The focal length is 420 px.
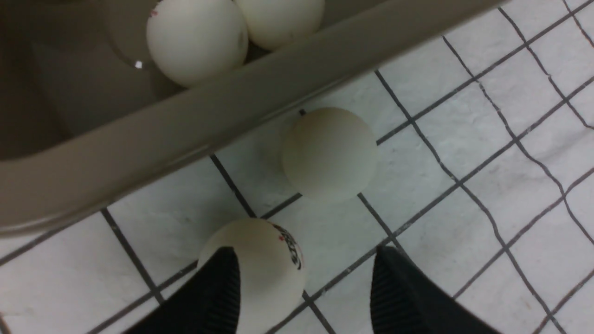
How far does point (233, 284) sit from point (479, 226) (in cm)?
14.5

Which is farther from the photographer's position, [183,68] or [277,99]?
[183,68]

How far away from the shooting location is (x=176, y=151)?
0.299 feet

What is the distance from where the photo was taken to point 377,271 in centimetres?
11.1

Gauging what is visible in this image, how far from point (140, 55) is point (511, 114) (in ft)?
0.633

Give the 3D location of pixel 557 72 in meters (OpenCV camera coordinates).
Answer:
(0.154, -0.060, 0.251)

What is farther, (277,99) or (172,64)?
(172,64)

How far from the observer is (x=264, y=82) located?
101 mm

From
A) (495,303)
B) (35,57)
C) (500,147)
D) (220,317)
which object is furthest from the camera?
(500,147)

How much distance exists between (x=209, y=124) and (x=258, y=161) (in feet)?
0.307

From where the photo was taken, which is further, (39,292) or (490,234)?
(490,234)

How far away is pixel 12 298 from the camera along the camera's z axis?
0.151 metres

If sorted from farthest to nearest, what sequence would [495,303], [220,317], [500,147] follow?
1. [500,147]
2. [495,303]
3. [220,317]

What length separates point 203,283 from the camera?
94 mm

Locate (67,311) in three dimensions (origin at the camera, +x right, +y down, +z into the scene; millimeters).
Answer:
(-85, 51, 154)

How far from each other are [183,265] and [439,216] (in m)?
0.121

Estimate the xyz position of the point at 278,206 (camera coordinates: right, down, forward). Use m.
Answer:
(-0.009, 0.015, 0.185)

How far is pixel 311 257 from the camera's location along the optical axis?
18.2cm

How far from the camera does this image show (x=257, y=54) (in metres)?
0.190

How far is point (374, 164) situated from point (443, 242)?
2.27 inches

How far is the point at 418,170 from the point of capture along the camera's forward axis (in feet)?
0.680

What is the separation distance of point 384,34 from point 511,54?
0.554ft

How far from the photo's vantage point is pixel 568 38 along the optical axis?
0.264 m
